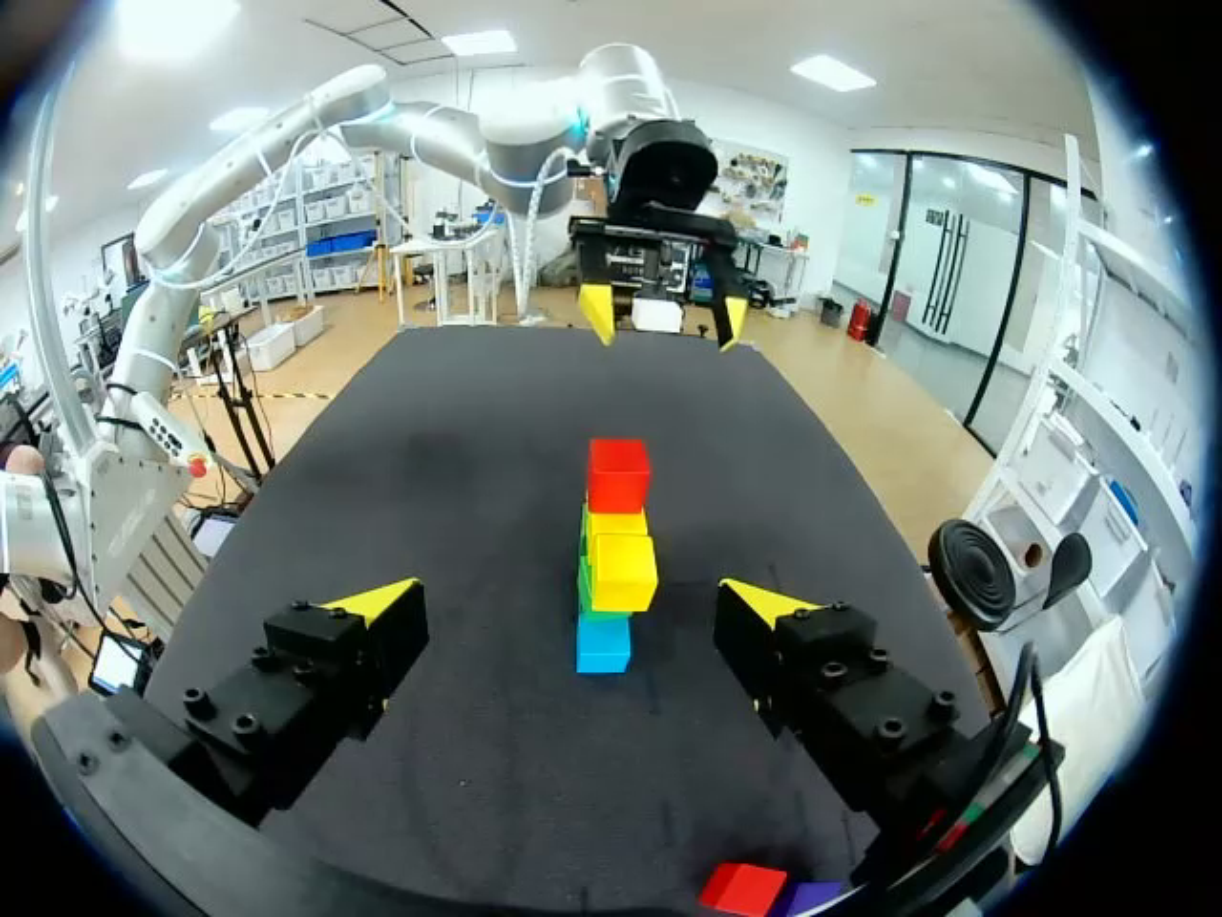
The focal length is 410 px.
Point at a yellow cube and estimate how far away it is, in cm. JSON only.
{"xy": [625, 568], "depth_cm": 19.2}
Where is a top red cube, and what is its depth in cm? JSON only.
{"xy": [617, 478], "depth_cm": 20.8}
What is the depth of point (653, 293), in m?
2.547
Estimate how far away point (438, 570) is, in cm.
28.2
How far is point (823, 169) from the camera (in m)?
3.328
